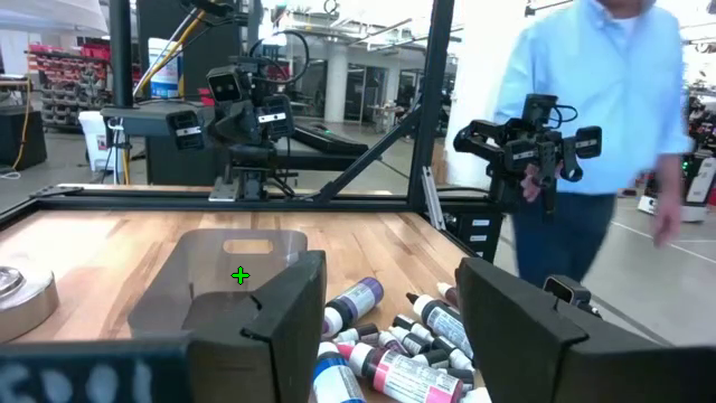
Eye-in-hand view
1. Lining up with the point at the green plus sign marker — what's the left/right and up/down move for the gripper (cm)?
Relative to where the gripper currently aims, the point at the green plus sign marker lies 15.0 cm to the left and 16.4 cm down.
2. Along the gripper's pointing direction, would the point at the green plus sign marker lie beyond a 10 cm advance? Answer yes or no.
yes
